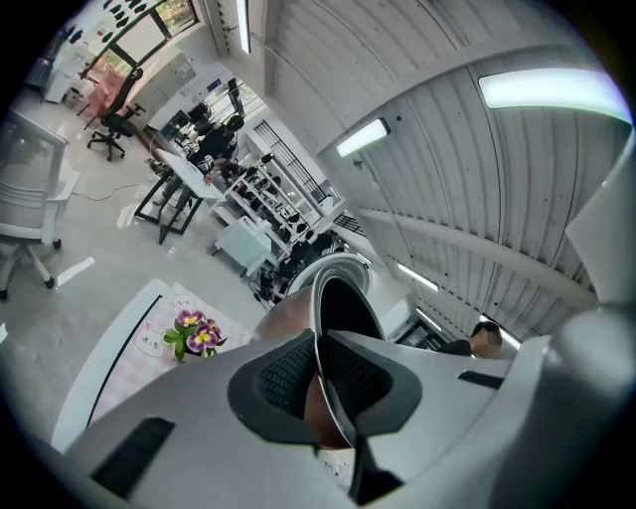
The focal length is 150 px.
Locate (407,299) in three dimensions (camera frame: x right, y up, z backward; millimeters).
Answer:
(2887, -1325, -4281)

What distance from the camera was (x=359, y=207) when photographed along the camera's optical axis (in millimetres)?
3970

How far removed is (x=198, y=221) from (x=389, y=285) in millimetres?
5135

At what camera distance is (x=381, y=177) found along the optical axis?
8.029 ft

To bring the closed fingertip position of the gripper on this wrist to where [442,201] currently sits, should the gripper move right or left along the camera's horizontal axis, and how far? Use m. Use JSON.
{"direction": "right", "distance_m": 1.752}

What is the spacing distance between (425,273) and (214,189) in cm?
446.7

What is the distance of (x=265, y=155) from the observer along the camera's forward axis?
8.675ft

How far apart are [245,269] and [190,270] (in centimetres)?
89.0

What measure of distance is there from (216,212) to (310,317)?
340.8 centimetres

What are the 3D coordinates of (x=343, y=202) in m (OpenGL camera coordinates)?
(0.715, 1.507, -3.902)

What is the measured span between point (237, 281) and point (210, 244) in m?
0.731

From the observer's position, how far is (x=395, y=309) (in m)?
4.244

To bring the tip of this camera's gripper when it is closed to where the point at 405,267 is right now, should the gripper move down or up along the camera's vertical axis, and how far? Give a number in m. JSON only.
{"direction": "down", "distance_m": 0.183}

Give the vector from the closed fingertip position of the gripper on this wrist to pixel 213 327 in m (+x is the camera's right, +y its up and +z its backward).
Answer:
(-0.215, -0.086, -0.142)

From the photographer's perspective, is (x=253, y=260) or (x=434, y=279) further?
(x=434, y=279)

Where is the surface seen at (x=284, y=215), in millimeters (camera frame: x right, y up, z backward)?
(-760, 1015, -3457)

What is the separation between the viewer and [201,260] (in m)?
1.619

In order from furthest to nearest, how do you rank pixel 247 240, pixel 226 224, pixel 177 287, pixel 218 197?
1. pixel 226 224
2. pixel 247 240
3. pixel 218 197
4. pixel 177 287

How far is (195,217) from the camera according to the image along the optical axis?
6.760ft

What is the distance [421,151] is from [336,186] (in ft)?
8.165

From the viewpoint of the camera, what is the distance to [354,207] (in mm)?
3954

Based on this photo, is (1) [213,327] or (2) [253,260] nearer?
(1) [213,327]

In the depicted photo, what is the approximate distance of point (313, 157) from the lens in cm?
332.4

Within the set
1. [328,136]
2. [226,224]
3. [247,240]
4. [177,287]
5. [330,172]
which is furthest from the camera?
[330,172]

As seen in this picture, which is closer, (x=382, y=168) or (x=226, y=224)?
(x=382, y=168)

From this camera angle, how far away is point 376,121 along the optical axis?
121.8 cm

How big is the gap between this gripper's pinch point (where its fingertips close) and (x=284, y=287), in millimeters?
2363
